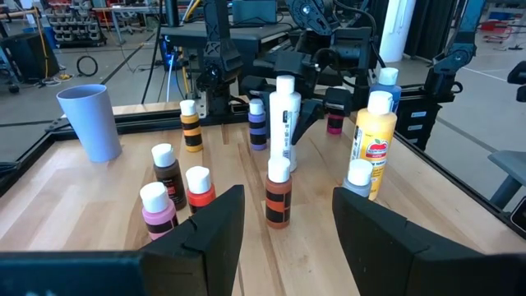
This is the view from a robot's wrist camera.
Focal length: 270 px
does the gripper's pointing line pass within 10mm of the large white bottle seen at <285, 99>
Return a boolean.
False
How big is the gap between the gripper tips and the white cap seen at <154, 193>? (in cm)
20.8cm
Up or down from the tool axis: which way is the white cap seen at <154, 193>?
Down
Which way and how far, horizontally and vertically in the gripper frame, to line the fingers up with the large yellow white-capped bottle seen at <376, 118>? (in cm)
12.9cm right and 2.1cm down
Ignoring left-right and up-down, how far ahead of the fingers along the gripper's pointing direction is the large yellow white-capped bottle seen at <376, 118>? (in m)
0.232m
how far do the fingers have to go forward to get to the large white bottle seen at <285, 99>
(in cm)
30.2cm
